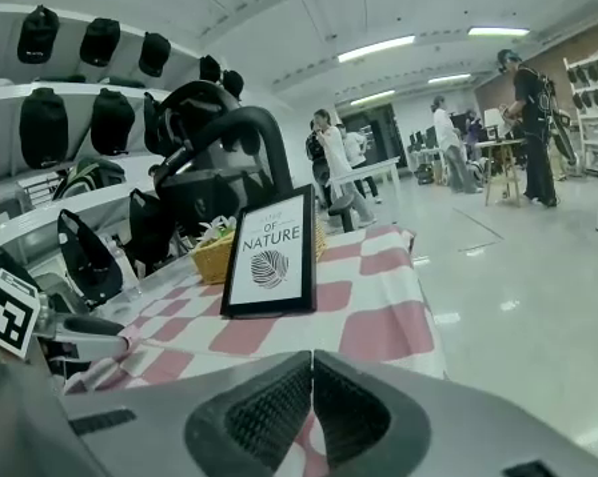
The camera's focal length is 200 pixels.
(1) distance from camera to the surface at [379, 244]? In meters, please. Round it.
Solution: 0.32 m
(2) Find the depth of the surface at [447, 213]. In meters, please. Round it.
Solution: 1.93 m
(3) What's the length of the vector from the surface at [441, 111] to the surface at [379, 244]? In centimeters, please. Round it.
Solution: 329 cm
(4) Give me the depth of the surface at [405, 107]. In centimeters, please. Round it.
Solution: 373 cm
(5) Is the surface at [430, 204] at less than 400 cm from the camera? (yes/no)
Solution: yes
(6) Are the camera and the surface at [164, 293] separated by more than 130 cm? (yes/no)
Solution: no
